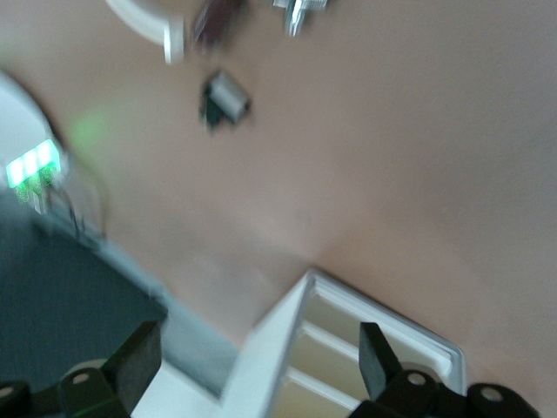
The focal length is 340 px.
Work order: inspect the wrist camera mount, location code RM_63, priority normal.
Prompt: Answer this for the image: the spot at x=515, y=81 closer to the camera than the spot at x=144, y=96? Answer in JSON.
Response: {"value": true}

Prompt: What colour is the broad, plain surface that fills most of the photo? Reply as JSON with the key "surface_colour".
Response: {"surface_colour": "tan"}

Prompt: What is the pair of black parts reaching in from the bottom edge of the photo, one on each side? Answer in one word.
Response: Gripper

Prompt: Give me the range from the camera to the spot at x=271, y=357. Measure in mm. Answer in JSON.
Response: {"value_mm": 465}

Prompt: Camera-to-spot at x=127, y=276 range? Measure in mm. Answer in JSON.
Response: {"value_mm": 840}

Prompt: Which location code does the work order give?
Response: RM_63

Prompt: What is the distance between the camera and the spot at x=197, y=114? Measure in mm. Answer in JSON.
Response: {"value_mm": 409}

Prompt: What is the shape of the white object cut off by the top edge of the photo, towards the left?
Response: It is curved, like an arc.

